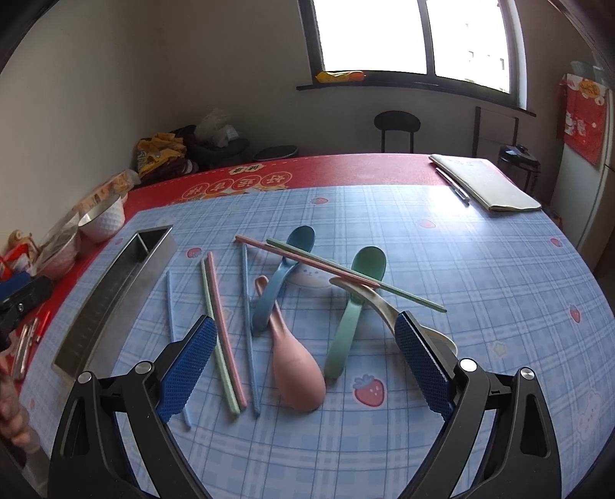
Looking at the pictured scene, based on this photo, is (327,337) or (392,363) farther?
(327,337)

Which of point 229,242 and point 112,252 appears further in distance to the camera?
point 112,252

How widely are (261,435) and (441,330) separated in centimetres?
18.2

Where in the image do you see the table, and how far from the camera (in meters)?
[480, 292], 0.210 meters

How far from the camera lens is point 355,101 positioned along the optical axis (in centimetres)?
106.3

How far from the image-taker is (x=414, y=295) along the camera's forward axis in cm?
20.6

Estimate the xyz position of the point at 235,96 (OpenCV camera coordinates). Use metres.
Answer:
(-0.398, -0.858, 1.084)

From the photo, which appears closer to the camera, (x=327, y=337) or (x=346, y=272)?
(x=327, y=337)

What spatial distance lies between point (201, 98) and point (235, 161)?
18.45 inches

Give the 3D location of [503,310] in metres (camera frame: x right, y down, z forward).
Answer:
(0.212, 0.064, 0.185)

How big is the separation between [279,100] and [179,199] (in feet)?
2.974

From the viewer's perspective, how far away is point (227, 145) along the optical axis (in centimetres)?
106.4

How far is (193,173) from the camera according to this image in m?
0.930

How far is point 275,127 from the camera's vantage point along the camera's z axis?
119.4 cm

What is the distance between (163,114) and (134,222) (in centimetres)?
97.8

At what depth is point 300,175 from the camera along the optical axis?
0.509 m

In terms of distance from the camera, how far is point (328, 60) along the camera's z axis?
1.031 meters

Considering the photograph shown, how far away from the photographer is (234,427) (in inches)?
5.69
